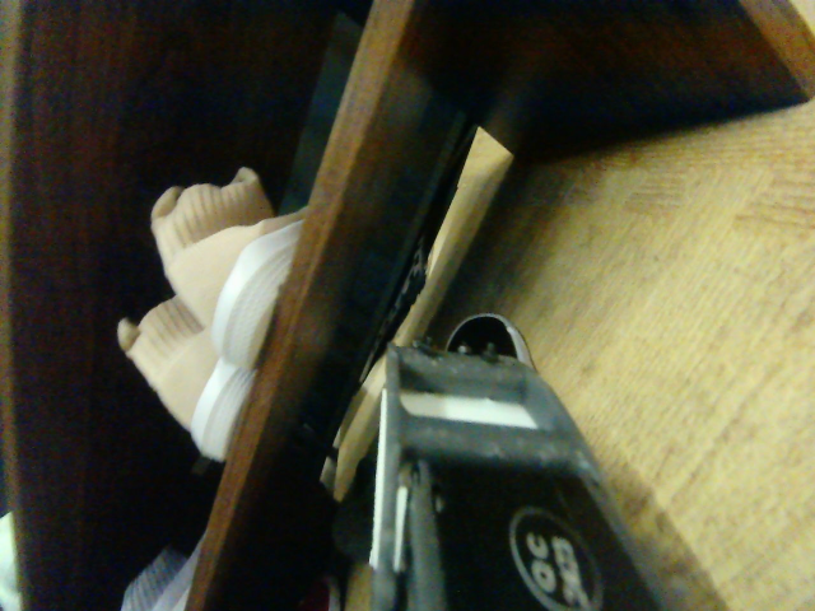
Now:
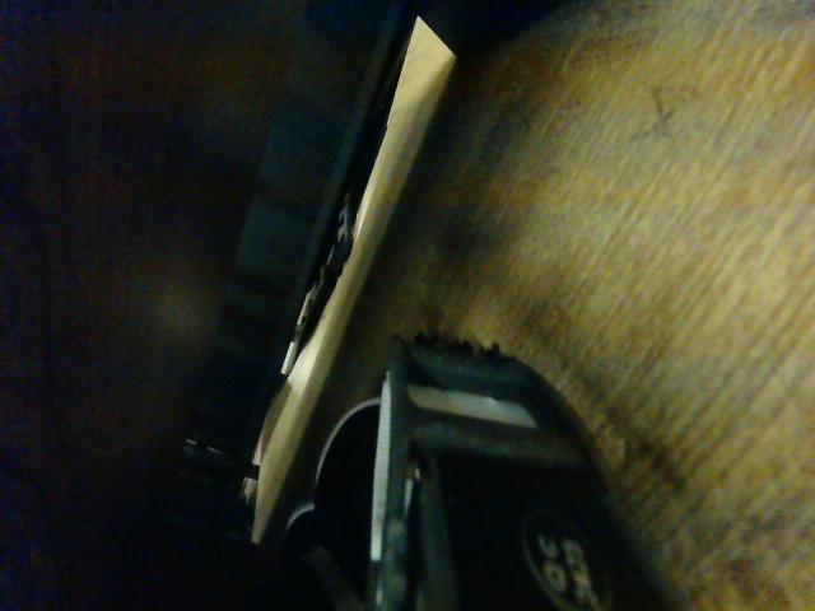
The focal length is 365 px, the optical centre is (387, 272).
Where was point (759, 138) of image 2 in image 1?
[611, 255]
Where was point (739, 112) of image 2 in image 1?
[608, 243]
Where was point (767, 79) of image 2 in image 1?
[618, 233]
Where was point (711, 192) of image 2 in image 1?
[595, 273]
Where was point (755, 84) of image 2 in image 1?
[615, 234]
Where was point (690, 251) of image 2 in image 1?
[585, 294]
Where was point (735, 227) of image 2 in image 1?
[597, 286]
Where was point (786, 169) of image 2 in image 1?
[613, 268]
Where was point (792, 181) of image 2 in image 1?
[613, 272]
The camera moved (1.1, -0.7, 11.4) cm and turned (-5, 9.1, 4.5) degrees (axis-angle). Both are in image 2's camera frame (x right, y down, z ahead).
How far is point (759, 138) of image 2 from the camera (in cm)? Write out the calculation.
Match in image 1: (611, 255)
Lens distortion: small
Corrected for the turn = (611, 255) rotated by (5, -9.1, -4.5) degrees = (536, 211)
Parallax in x = 536 − 759 = -223 px
Pixels from centre = 536 − 387 = 149 px
Depth = (focal length × move right − pixels from centre × move ahead) / parallax = (365 × 1.1 − 149 × 11.4) / (-223) = (401.5 − 1698.6) / (-223) = -1297.1 / (-223) = 5.8 cm
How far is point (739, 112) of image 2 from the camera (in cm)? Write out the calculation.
Match in image 1: (608, 243)
Lens distortion: small
Corrected for the turn = (608, 243) rotated by (5, -9.1, -4.5) degrees = (533, 200)
Parallax in x = 533 − 739 = -206 px
Pixels from centre = 533 − 387 = 146 px
Depth = (focal length × move right − pixels from centre × move ahead) / parallax = (365 × 1.1 − 146 × 11.4) / (-206) = (401.5 − 1664.4) / (-206) = -1262.9 / (-206) = 6.1 cm
